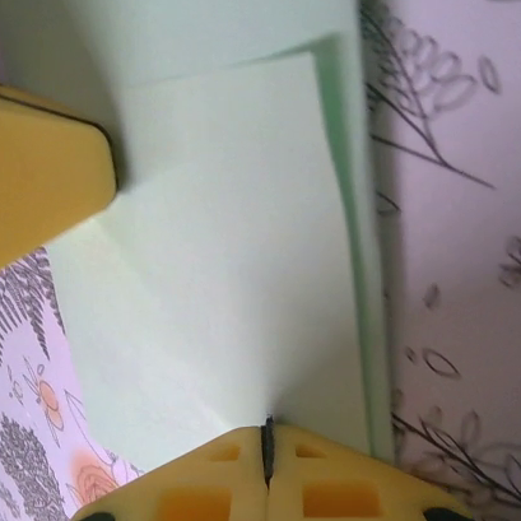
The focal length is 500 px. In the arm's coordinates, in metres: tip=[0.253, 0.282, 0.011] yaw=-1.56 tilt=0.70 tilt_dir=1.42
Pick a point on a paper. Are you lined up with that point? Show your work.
Paper: pixel (89, 28)
Spot straight below the gripper: (276, 446)
Gap right in the image ≈ -0.042 m
Gap up in the image ≈ 0.076 m
Image right, in the arm's axes = (cos(yaw), sin(yaw)) = (cos(-1.56), sin(-1.56)) = (0.011, -1.000)
Image up, in the arm's axes = (-sin(yaw), cos(yaw)) = (1.000, 0.011)
Move = gap right × image right + gap up × image up = -0.042 × (0.011, -1.000) + 0.076 × (1.000, 0.011) = (0.076, 0.043) m
Goal = tip + move = (0.253, 0.282) + (0.076, 0.043) = (0.329, 0.325) m
Length of the move = √(0.076² + 0.043²) = 0.087 m
Lined up (within 0.02 m)? 0.087 ≥ 0.02, so no
